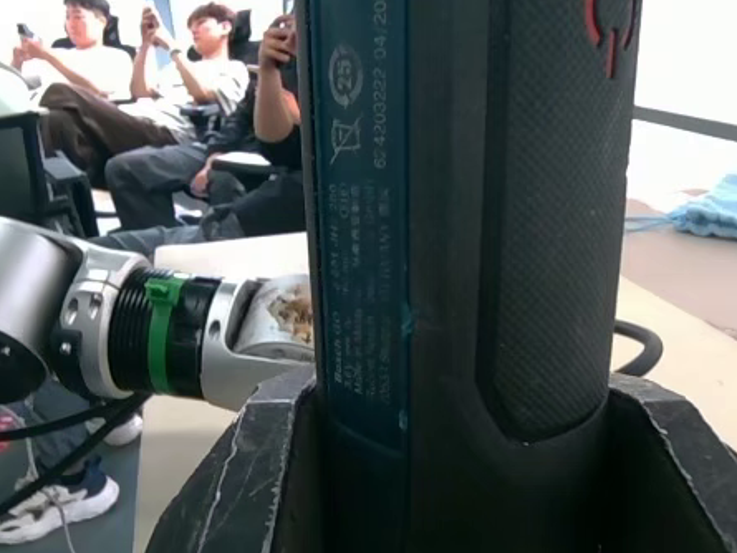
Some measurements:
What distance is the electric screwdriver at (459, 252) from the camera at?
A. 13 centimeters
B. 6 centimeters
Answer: B
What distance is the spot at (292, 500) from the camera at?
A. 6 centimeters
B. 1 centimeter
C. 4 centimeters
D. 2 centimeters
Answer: A
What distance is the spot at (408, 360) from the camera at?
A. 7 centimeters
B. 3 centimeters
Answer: A
